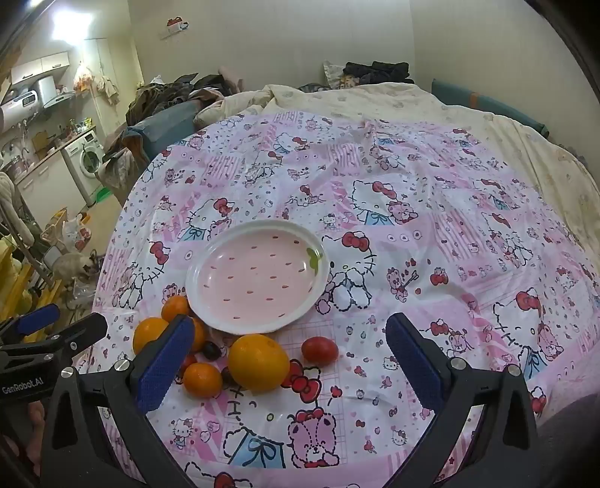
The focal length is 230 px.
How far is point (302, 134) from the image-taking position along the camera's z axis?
66.9 centimetres

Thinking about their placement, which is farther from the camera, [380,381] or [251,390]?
[251,390]

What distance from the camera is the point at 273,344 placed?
0.221 meters

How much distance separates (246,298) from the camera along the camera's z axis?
30.3 centimetres

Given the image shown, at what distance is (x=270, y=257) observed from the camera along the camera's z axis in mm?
353

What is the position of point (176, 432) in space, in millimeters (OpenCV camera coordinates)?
(-119, 189, 162)

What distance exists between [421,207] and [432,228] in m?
0.048

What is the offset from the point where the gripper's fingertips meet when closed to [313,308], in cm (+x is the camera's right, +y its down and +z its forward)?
(2.6, 3.3, 14.3)

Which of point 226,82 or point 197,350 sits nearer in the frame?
point 197,350

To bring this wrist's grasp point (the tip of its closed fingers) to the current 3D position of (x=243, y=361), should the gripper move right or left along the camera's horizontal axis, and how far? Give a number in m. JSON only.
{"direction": "left", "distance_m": 0.045}

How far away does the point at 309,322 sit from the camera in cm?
26.0

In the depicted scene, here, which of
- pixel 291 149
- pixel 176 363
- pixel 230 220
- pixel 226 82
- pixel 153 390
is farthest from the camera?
pixel 226 82

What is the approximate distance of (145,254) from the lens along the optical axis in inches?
13.38

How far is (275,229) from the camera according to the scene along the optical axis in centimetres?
36.9

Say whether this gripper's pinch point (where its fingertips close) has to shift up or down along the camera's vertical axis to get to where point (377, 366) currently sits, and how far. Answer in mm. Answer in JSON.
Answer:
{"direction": "down", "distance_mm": 82}

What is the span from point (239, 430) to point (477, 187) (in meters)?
0.620

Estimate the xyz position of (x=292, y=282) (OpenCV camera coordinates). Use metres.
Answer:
(0.002, 0.044, 0.314)

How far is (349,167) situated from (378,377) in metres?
0.442

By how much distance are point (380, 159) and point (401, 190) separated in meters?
0.108

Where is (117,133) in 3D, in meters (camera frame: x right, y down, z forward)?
(-0.847, -0.568, 0.781)

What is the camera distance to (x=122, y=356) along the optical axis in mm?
225

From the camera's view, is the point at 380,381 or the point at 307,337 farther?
the point at 307,337

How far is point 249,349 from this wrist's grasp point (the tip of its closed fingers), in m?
0.105

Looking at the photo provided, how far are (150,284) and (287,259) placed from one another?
216 mm

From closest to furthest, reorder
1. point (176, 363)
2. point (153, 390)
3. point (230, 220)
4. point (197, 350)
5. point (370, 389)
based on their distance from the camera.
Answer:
point (153, 390) < point (176, 363) < point (370, 389) < point (197, 350) < point (230, 220)

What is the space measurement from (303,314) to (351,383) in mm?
92

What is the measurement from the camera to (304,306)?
0.262 meters
